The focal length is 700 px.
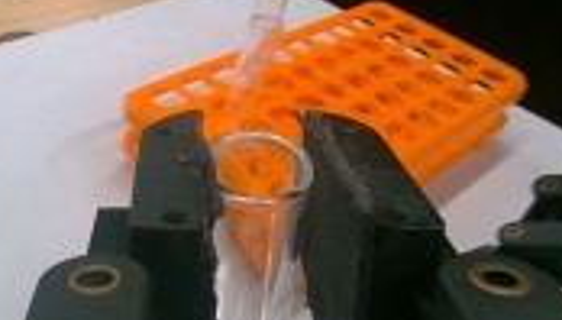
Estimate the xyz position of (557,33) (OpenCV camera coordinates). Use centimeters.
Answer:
(40.7, -18.9, 111.5)

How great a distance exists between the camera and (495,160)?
0.47 meters

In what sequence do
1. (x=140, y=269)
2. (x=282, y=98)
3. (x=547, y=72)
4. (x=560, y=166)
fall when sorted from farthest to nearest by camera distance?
(x=547, y=72) → (x=560, y=166) → (x=282, y=98) → (x=140, y=269)

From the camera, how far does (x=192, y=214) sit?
8.2 centimetres

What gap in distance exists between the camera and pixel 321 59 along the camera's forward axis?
17.16 inches

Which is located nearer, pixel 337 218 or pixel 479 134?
pixel 337 218

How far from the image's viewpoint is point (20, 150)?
37.4 cm

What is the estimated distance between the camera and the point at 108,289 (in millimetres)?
71

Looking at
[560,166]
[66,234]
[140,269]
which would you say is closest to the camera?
[140,269]

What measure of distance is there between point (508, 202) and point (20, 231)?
11.14 inches

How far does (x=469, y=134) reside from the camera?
429mm

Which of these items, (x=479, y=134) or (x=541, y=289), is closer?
(x=541, y=289)

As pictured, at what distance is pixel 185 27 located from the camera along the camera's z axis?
52.8 centimetres

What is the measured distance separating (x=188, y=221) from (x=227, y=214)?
0.050 ft

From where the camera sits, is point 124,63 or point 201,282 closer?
point 201,282

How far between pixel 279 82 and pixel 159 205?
0.32 metres

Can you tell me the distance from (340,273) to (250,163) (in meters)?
0.02

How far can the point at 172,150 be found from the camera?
3.87 inches

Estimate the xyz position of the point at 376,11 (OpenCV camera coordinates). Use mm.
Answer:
(65, -104, 505)

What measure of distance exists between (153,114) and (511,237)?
190 mm

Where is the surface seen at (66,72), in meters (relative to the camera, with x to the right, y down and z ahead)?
(-0.141, -0.057, 0.445)

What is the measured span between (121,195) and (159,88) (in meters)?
0.06

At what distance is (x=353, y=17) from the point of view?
1.610ft
